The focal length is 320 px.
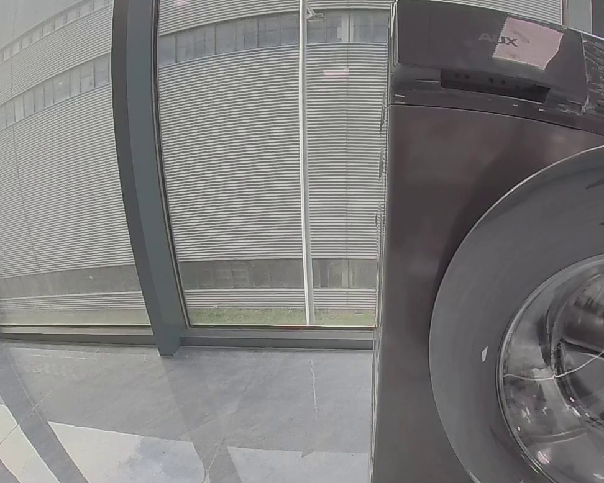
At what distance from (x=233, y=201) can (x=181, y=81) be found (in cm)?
47.4

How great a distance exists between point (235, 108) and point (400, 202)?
93.0 cm

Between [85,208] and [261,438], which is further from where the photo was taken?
[85,208]

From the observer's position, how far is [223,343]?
1249 millimetres

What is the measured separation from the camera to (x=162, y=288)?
1200 millimetres

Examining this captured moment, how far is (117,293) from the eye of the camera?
1.32 metres

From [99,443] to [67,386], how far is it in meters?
0.42

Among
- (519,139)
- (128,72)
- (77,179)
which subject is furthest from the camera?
(77,179)

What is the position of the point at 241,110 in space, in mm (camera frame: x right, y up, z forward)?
(-209, 447, 1116)

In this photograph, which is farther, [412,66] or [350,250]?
[350,250]

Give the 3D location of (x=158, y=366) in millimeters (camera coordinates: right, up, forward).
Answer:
(-562, -446, 1142)

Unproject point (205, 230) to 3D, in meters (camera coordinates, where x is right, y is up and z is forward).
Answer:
(-0.360, 0.048, 1.232)

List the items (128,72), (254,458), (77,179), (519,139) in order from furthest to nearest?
(77,179) → (128,72) → (254,458) → (519,139)

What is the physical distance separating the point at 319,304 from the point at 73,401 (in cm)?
97.1

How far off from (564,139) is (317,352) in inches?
41.27

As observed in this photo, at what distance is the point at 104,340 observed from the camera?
4.401ft

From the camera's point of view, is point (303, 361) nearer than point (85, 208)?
Yes

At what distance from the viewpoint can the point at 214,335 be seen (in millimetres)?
1257

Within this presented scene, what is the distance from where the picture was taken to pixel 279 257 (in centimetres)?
120.3

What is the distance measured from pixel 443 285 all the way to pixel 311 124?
0.87 m

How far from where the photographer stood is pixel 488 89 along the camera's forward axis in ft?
1.01

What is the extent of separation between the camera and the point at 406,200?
352mm

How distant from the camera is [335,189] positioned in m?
1.11
